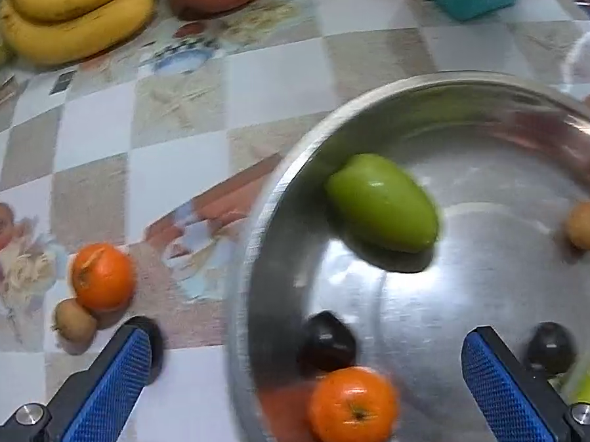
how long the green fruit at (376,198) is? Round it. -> Approx. 2 inches.
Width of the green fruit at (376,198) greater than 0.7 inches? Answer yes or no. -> Yes.
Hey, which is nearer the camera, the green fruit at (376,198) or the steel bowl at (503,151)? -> The green fruit.
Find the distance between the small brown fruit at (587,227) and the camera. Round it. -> Approx. 6 inches.
